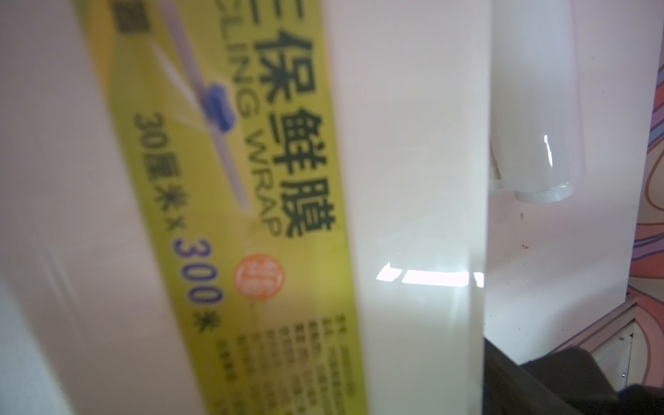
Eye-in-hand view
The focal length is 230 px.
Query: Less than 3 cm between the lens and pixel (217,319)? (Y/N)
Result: N
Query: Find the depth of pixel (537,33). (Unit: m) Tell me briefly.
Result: Pixel (537,33) is at a depth of 0.152 m.
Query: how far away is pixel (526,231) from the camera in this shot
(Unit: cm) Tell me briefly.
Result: The z-distance from the camera to pixel (526,231) is 24.6 cm.
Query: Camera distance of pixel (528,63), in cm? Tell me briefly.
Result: Measured from the camera, pixel (528,63) is 15.8 cm away.
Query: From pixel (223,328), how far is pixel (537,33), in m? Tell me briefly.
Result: A straight line from pixel (223,328) to pixel (537,33) would be 0.232 m long.
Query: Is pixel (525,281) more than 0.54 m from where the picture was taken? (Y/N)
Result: N
